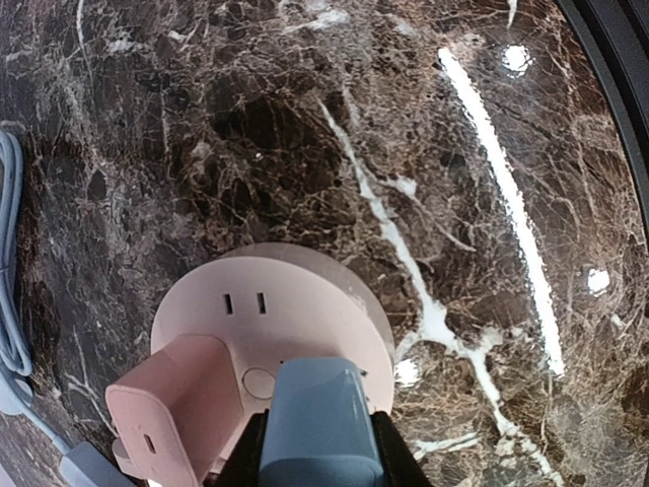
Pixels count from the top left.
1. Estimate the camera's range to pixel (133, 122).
14.8 cm
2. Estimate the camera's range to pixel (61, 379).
19.3 cm
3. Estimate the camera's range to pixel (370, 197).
13.3 cm
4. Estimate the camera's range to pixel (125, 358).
17.3 cm
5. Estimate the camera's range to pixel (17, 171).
16.4 cm
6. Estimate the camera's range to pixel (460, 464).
14.5 cm
